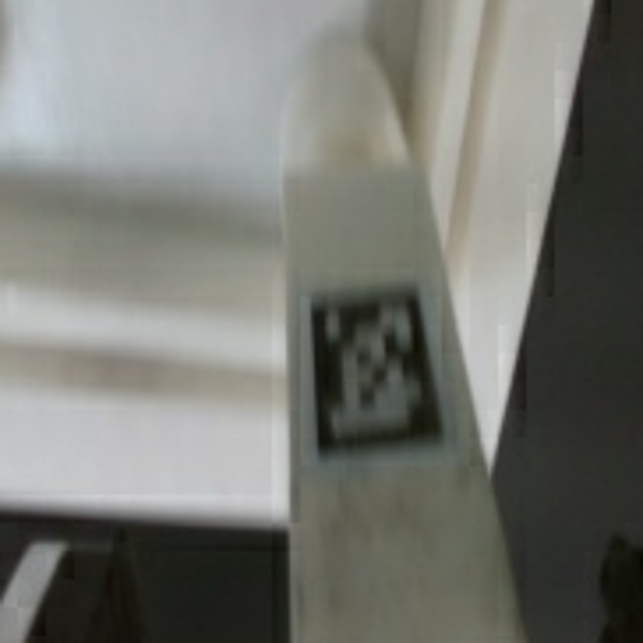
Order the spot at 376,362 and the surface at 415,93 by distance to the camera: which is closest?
the spot at 376,362
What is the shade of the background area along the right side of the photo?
The area along the right side is dark, close to black.
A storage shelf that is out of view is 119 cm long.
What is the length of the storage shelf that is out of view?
The storage shelf is 119 cm long.
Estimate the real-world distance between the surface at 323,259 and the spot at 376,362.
0.018m
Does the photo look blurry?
Yes, the photo looks blurry.
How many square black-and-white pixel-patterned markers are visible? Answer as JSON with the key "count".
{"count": 1}
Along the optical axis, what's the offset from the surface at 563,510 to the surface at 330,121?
-0.080m
